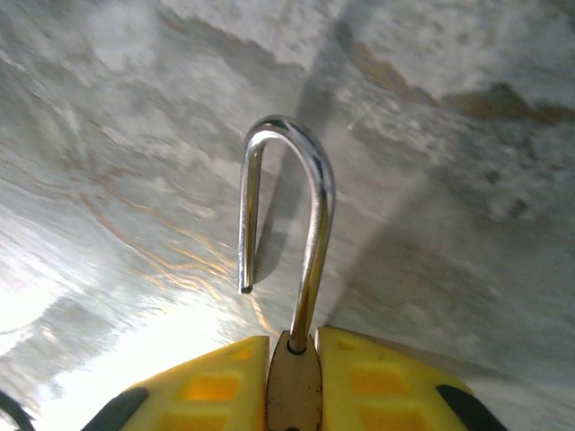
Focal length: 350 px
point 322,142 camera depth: 7 cm
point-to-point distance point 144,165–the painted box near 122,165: No painted box in view
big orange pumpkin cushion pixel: No big orange pumpkin cushion visible
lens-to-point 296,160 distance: 7 cm
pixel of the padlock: 293,382
